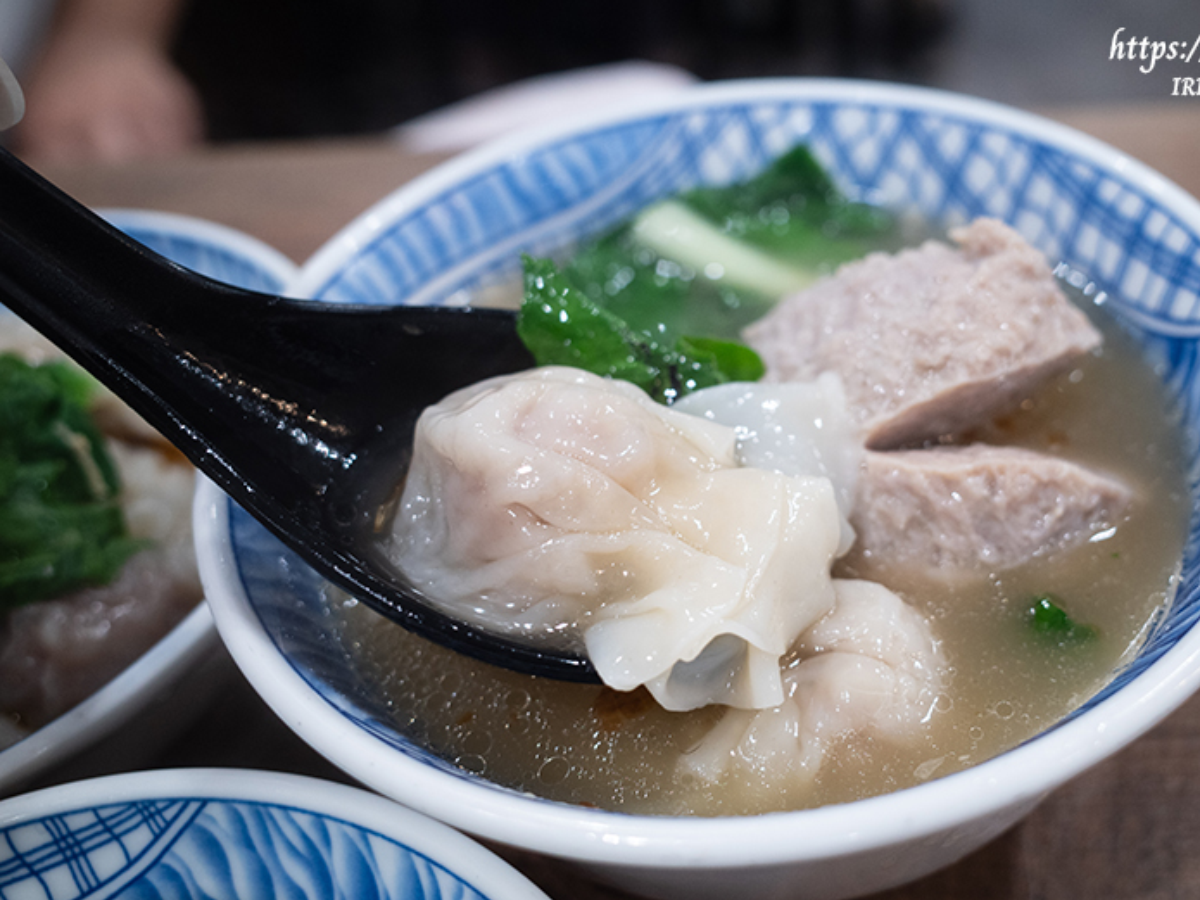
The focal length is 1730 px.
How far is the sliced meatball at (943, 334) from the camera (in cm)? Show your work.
Edge pixels: (766, 379), (1020, 235)
Actual size: about 3.8 cm
Size in the image = sqrt((1020 - 766)^2 + (379 - 235)^2) = 292 px
Distance = focal length * actual size / size in the image = 1730 * 3.8 / 292 = 22.5 cm
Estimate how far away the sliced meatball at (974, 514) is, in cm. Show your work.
Edge pixels: (851, 520), (1130, 496)
Actual size: about 3.5 cm
Size in the image = sqrt((1130 - 851)^2 + (520 - 496)^2) = 280 px
Distance = focal length * actual size / size in the image = 1730 * 3.5 / 280 = 21.6 cm
